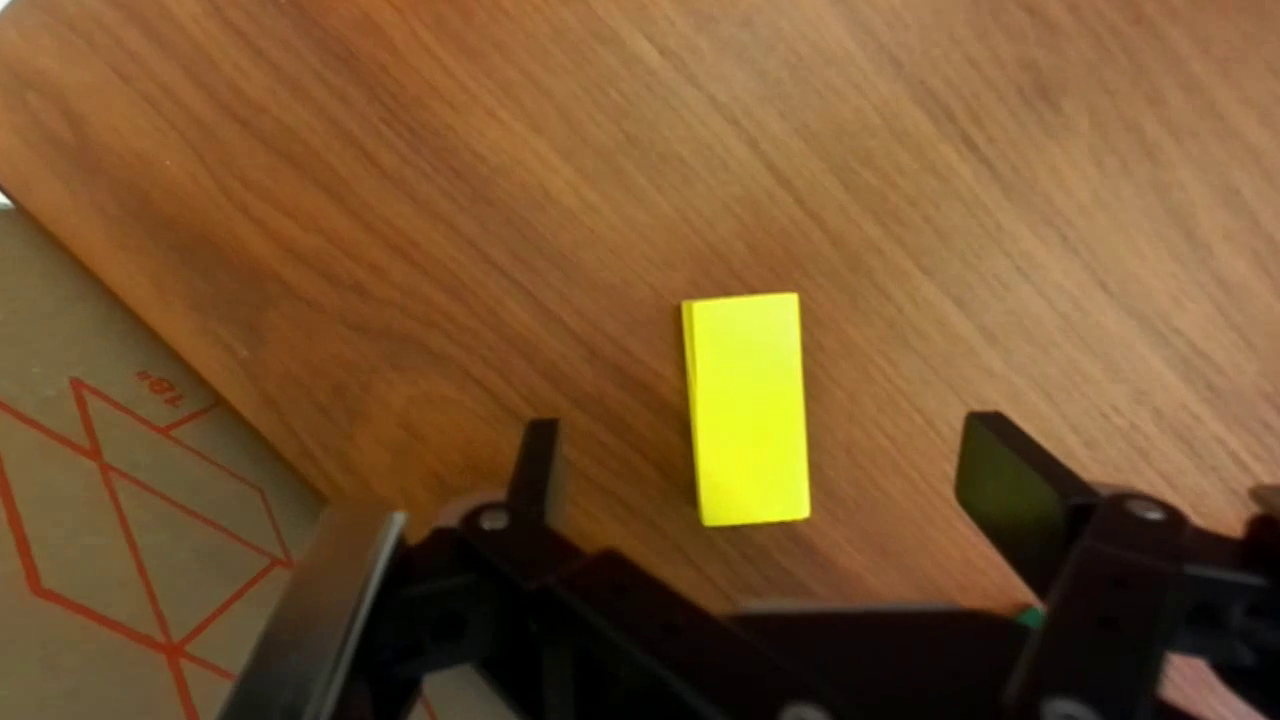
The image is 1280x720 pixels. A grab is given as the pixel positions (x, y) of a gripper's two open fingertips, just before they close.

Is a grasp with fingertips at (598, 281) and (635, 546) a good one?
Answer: No

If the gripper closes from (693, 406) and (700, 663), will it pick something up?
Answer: No

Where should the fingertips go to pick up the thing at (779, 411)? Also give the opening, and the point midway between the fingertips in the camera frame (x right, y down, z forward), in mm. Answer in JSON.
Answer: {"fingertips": [[648, 407], [828, 394]], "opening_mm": 50, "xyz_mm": [28, 11, 205]}

